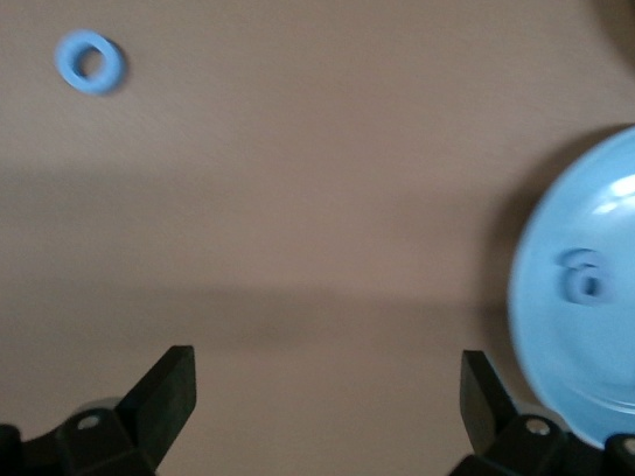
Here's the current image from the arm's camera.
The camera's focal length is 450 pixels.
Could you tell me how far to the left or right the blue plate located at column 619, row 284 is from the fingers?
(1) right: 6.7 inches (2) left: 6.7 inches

(1) right: 6.7 inches

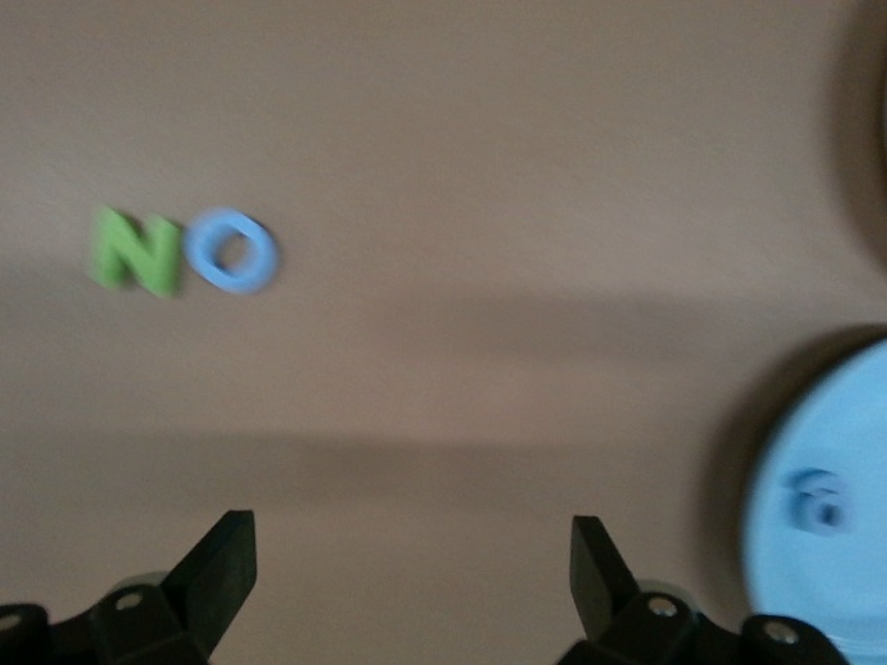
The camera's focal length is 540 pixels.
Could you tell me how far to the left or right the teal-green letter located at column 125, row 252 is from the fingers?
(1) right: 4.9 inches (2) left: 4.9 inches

(2) left: 4.9 inches

